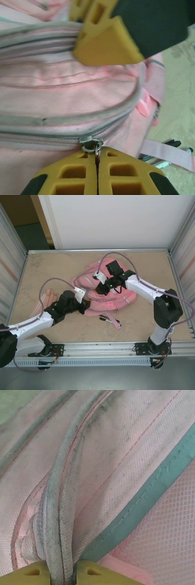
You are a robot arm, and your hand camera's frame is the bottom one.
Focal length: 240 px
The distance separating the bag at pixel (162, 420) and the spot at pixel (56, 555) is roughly 0.09 m.
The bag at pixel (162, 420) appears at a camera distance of 0.12 m.
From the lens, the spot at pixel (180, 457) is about 0.12 m away.
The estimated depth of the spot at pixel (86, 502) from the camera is 0.11 m.
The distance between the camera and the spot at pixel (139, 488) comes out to 0.11 m.
